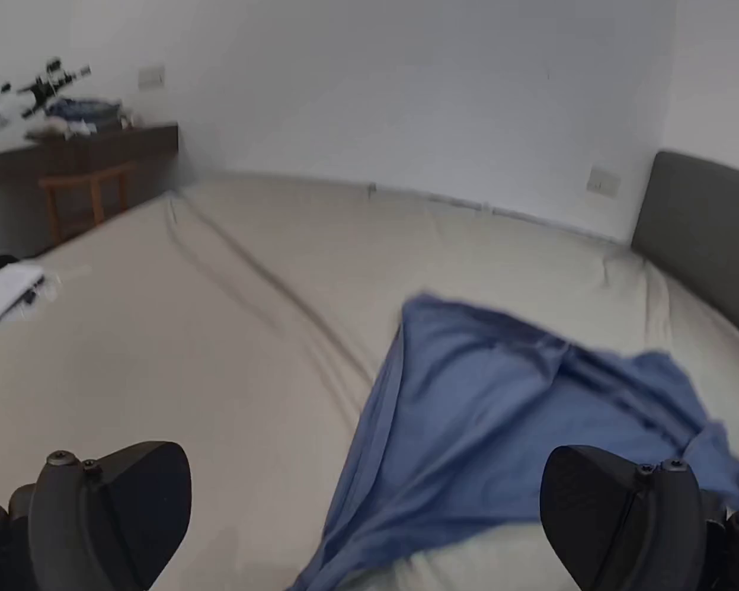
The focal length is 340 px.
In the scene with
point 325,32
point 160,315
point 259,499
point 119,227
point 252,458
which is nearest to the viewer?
point 259,499

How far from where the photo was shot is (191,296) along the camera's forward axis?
51.7 centimetres

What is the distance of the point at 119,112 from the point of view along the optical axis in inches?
44.16

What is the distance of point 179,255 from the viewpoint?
0.635 metres

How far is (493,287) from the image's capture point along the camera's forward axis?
2.282 ft

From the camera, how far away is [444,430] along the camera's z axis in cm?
34.9

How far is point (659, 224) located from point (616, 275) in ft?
1.965

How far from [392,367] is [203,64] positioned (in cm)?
155.8

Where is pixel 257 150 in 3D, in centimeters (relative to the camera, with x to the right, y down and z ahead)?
(-49.9, -64.2, 135.9)

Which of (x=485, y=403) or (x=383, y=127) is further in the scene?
(x=383, y=127)

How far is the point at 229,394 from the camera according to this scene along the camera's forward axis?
0.361 m

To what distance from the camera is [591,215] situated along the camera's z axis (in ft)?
4.374

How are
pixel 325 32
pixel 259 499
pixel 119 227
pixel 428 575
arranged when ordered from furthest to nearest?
1. pixel 325 32
2. pixel 119 227
3. pixel 259 499
4. pixel 428 575

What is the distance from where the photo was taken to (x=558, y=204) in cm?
133.4

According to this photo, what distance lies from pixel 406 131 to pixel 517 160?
48.8 centimetres

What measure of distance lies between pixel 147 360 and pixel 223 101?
1.344 meters

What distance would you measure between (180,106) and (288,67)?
1.862 feet

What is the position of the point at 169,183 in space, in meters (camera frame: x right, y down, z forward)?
(-1.019, -0.564, 1.459)

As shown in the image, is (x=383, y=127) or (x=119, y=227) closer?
(x=119, y=227)

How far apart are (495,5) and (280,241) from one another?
1277 millimetres

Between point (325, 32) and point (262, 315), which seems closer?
point (262, 315)

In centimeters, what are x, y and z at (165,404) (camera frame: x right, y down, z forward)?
(-23.2, 12.6, 32.7)

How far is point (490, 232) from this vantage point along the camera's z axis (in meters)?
1.053
